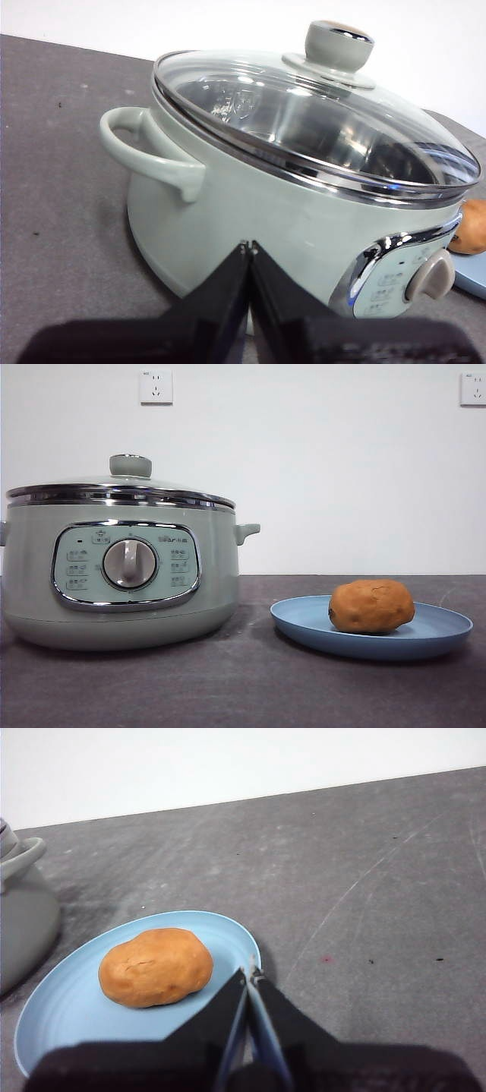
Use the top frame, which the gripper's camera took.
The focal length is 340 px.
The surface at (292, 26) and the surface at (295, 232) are 71 cm apart.
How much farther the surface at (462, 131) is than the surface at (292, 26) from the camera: 22 cm.
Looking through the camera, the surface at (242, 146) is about 17 cm away.
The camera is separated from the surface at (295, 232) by 18 cm.
